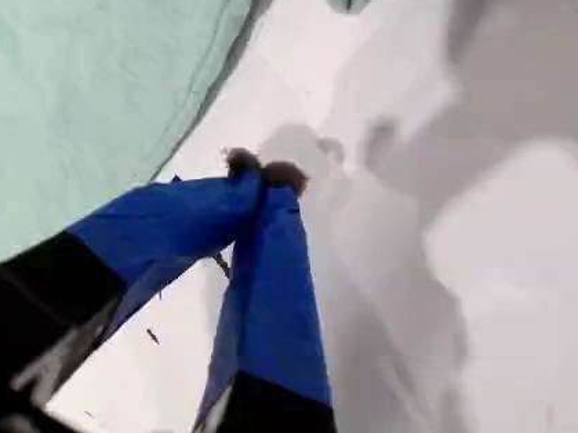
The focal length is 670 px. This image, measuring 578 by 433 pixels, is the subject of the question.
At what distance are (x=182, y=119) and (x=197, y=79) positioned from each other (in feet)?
0.045

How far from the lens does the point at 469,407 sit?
174 millimetres

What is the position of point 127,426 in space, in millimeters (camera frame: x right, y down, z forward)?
(-57, 75, 237)

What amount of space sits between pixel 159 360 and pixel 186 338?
0.050ft

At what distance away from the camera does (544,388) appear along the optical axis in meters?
0.164

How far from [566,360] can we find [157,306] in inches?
4.96

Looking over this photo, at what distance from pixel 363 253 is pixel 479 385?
0.044m

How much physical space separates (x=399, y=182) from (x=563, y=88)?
44 mm

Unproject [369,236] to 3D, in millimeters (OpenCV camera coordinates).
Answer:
(22, 5, 184)

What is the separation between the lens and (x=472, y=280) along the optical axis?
6.74 inches

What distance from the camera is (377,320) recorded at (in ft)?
0.608

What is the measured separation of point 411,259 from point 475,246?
0.017 meters

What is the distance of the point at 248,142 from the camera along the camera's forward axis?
0.200 metres

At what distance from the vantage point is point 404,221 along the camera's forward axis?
17.9 centimetres

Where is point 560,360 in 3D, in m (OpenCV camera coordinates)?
(0.063, 0.033, 0.162)

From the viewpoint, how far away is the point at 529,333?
6.50 inches

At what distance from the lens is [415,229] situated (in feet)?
0.581

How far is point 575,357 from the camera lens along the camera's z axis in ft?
0.525
